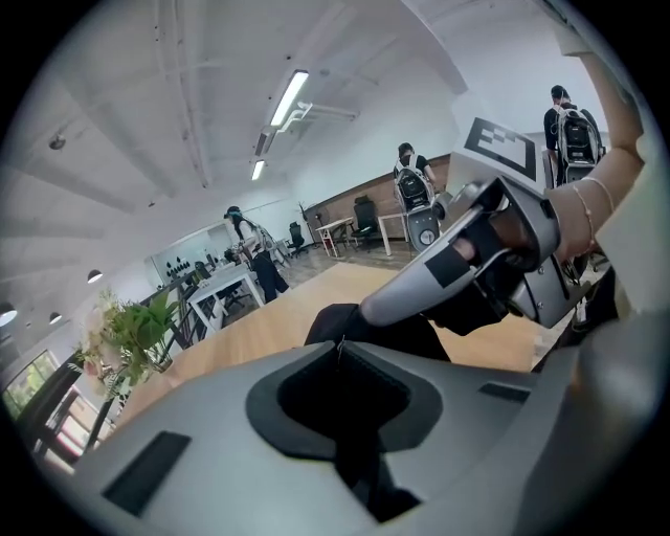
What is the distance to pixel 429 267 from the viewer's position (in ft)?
0.270

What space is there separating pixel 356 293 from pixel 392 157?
3.004 m

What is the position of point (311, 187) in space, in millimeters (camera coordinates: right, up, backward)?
(-718, 2316, -4363)

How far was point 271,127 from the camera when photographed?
212.3cm

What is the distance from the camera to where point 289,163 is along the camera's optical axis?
4.480 metres

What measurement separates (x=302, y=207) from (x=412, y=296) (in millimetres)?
5529

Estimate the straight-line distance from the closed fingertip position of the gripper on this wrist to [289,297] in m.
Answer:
0.589

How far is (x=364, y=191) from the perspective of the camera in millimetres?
3278

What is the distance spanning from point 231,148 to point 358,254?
3942 millimetres

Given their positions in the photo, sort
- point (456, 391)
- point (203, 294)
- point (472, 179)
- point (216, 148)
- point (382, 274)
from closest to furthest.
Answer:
point (456, 391)
point (472, 179)
point (382, 274)
point (203, 294)
point (216, 148)

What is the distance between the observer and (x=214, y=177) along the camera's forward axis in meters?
3.640

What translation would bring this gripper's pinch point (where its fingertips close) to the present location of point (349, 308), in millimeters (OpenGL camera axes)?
(3, 19, -15)

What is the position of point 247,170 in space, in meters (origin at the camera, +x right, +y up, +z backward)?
(-2.790, 3.043, -4.167)

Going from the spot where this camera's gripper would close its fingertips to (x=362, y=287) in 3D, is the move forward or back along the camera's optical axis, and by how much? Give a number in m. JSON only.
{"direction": "forward", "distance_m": 0.433}

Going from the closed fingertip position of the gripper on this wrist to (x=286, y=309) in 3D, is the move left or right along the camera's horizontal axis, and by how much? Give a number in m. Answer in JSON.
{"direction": "left", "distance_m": 0.195}

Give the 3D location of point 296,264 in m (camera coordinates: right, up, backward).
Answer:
(-1.056, 0.044, -4.203)

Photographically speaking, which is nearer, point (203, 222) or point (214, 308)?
point (214, 308)

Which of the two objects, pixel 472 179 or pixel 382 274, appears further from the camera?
pixel 382 274

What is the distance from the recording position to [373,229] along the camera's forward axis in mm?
3363

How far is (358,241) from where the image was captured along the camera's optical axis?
3.916 m

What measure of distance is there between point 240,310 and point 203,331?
771mm

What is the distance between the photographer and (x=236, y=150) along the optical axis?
9.745 feet

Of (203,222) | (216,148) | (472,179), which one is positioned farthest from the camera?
(203,222)

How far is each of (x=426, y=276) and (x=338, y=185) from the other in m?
4.125

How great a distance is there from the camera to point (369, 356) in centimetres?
8.3

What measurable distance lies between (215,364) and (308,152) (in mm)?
4819

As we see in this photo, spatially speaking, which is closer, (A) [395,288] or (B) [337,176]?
(A) [395,288]
